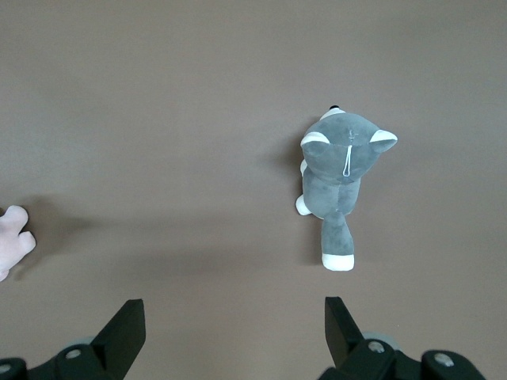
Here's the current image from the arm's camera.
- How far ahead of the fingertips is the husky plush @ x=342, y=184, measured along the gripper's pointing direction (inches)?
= 13.2
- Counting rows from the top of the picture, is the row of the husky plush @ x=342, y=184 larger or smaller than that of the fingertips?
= smaller
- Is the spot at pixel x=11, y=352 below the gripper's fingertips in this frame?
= yes
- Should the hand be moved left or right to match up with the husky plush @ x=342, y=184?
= right
